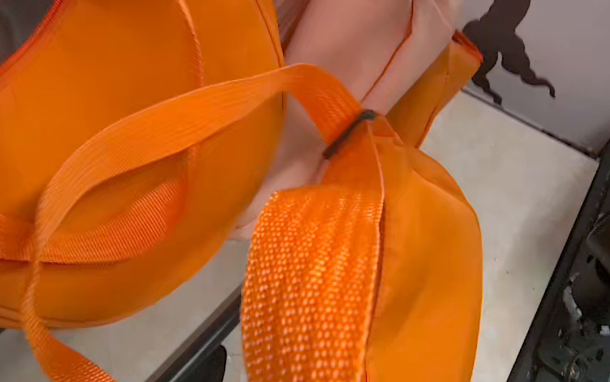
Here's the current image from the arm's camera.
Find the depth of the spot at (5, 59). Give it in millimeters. ~263 mm
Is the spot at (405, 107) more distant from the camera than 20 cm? Yep
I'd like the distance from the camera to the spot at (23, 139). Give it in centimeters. ~25.3 cm
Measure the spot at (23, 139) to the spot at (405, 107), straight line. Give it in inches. ~9.3 in
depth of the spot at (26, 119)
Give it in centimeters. ~25.7 cm
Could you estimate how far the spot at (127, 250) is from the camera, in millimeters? ~248 mm
